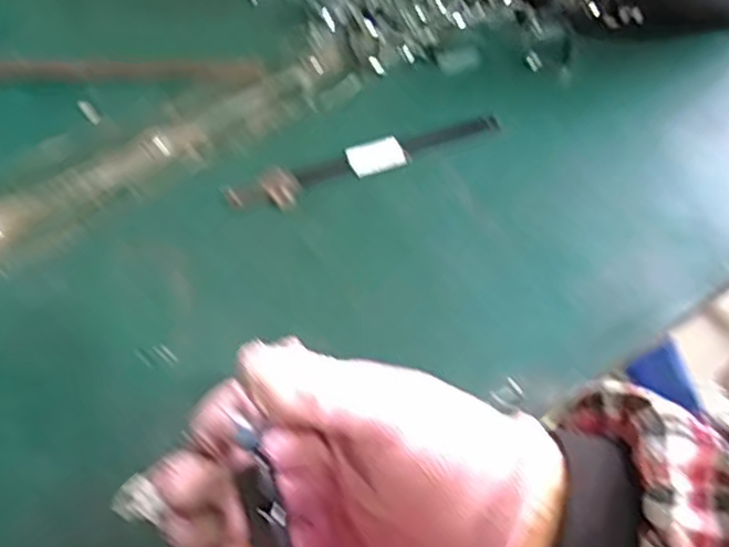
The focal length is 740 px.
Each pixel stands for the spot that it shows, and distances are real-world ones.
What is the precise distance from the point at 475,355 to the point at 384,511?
13.4cm

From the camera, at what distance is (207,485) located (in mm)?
283

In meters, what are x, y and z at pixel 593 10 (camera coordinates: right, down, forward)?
(0.161, -0.185, 0.518)

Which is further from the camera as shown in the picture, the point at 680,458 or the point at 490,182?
the point at 490,182

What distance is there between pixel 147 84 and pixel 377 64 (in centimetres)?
15.1

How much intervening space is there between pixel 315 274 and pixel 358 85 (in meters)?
0.140

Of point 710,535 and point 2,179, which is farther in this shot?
point 2,179

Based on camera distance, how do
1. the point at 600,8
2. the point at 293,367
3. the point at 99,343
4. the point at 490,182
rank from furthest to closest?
the point at 600,8 → the point at 490,182 → the point at 99,343 → the point at 293,367

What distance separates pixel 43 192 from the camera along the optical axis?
44.5 cm

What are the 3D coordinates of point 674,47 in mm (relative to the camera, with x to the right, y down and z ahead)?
(212, -155, 504)

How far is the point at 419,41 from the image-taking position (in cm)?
50.3

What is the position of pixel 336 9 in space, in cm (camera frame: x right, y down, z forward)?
(-1.9, -18.3, 51.3)

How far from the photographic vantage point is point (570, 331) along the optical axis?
40.5 cm

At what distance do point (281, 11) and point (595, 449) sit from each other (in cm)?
37.1

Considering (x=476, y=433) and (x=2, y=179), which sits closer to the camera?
(x=476, y=433)

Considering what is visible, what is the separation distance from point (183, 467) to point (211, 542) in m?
0.031

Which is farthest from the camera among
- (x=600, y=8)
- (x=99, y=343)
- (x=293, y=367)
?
(x=600, y=8)

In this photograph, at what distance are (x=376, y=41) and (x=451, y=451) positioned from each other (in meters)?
0.318

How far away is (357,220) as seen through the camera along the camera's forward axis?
0.442 m

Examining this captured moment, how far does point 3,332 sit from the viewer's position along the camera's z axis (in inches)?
15.84

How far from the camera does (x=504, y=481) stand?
28.0 centimetres

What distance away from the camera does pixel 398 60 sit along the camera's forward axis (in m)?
0.499

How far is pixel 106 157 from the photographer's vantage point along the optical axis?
459mm
